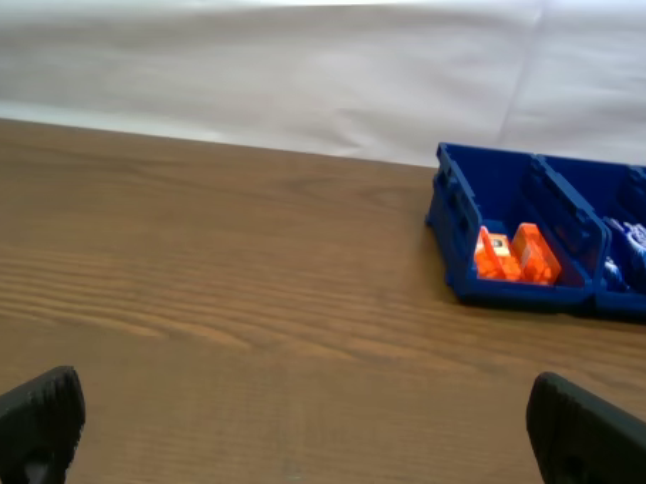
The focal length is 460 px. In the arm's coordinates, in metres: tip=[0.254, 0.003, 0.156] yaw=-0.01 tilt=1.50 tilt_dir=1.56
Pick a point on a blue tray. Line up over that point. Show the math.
Blue tray: pixel (591, 235)
Spot straight below the gripper: below the image
Error right in the image ≈ 0.219 m
Error up in the image ≈ 0.247 m
Image right, in the arm's axes = (cos(yaw), sin(yaw)) = (cos(-0.01), sin(-0.01)) = (1.000, -0.010)
Image up, in the arm's axes = (-sin(yaw), cos(yaw)) = (0.010, 1.000)
Move = error right * image right + error up * image up = 0.219 * (1.000, -0.010) + 0.247 * (0.010, 1.000) = (0.221, 0.245) m
Goal = tip + move = (0.254, 0.003) + (0.221, 0.245) = (0.475, 0.248) m
Length of the move = sqrt(0.221^2 + 0.245^2) = 0.330 m
Already lined up (within 0.02 m)? 0.330 >= 0.02, so no
